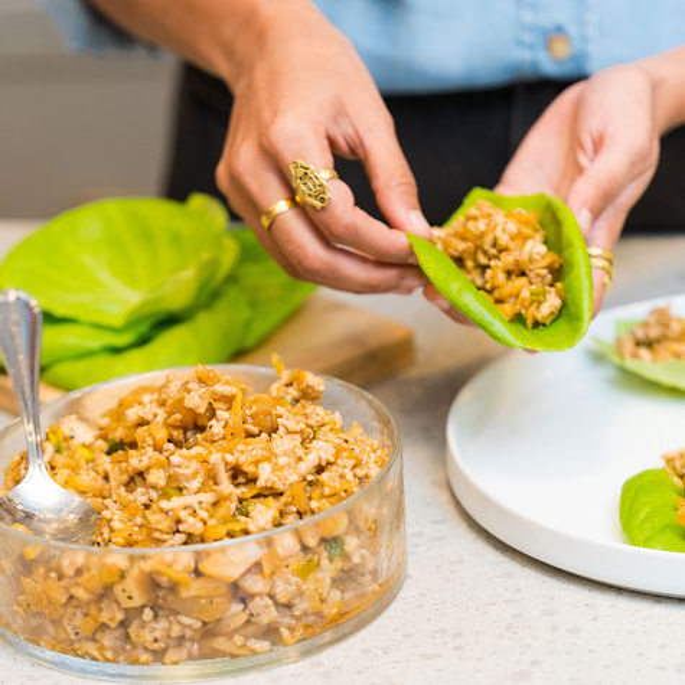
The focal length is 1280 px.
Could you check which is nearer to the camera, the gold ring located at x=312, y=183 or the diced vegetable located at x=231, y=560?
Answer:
Of the gold ring located at x=312, y=183 and the diced vegetable located at x=231, y=560, the one in front from the camera's view is the diced vegetable.
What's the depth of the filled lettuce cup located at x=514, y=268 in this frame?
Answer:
Along the camera's viewing axis, the filled lettuce cup located at x=514, y=268 is 0.651 m out.
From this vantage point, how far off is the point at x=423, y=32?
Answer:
The estimated depth of the point at x=423, y=32 from the camera is 0.874 m.
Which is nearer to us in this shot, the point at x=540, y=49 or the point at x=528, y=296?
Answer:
Looking at the point at x=540, y=49 and the point at x=528, y=296, the camera sits closer to the point at x=528, y=296.
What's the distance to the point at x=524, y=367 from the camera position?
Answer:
The point at x=524, y=367 has a depth from the camera of 0.732 m.
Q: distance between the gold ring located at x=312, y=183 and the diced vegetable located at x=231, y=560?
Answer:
The 3D distance between the gold ring located at x=312, y=183 and the diced vegetable located at x=231, y=560 comes to 0.226 m.
